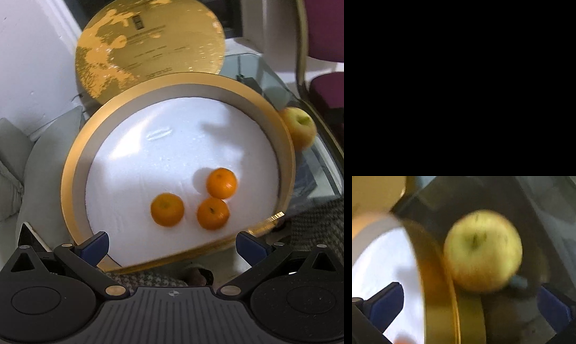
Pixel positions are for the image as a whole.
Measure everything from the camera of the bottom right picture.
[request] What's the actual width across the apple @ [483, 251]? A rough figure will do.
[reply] 78 mm wide.
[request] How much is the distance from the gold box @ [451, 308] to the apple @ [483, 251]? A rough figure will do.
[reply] I get 63 mm.
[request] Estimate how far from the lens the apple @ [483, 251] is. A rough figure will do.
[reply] Close to 229 mm.
